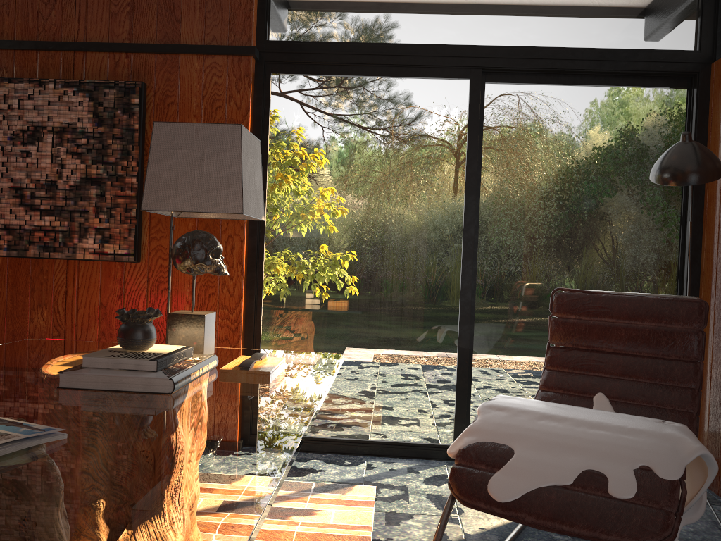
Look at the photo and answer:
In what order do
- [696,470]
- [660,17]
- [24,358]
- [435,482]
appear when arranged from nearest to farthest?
[696,470] < [24,358] < [435,482] < [660,17]

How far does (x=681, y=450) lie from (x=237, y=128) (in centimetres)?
152

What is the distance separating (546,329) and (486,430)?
1.41 meters

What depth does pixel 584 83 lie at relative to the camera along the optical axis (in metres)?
3.05

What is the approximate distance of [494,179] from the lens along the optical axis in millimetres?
3091

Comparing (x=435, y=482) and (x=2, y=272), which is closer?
(x=435, y=482)

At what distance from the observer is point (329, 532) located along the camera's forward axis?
2.18m

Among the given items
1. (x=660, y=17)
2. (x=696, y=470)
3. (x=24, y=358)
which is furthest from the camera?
(x=660, y=17)

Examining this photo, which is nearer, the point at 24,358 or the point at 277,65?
the point at 24,358

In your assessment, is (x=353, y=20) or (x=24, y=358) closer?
(x=24, y=358)

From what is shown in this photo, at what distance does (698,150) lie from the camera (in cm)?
235

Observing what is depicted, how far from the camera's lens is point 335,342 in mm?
3104

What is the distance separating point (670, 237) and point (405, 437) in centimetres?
163

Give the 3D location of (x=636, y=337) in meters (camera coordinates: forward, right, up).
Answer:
(2.44, 1.08, -0.26)

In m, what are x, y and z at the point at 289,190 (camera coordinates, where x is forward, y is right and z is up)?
(3.10, -0.36, 0.40)

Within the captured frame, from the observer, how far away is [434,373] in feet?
10.1

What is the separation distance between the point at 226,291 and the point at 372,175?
92cm

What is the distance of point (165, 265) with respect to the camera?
10.0ft

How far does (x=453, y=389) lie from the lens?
3.08m

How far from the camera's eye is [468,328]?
306 cm

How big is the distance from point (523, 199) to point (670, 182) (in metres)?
0.81

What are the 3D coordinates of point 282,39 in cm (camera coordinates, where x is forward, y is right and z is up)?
(309, -39, 114)

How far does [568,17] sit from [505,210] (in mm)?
966
